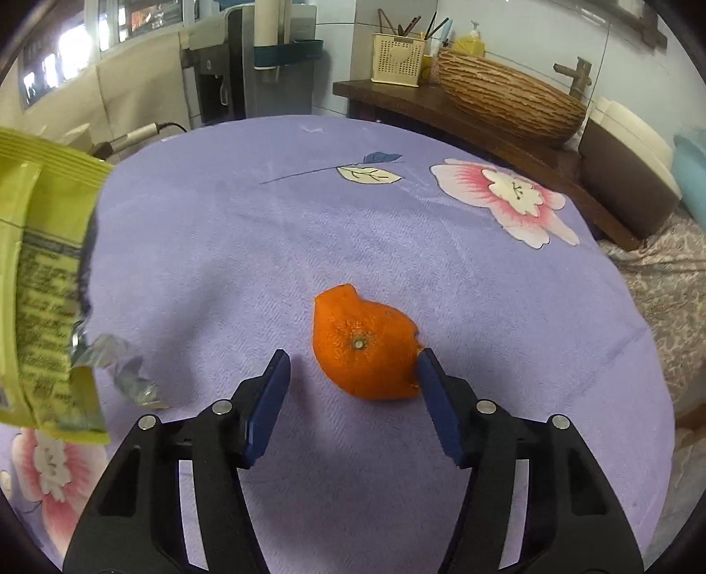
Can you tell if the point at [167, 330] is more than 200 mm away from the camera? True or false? false
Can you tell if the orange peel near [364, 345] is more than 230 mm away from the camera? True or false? false
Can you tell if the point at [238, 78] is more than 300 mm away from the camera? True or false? true
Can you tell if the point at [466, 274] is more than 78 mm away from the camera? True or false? true
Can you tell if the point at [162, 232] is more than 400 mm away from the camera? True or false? false
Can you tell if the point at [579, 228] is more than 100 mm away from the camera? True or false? true
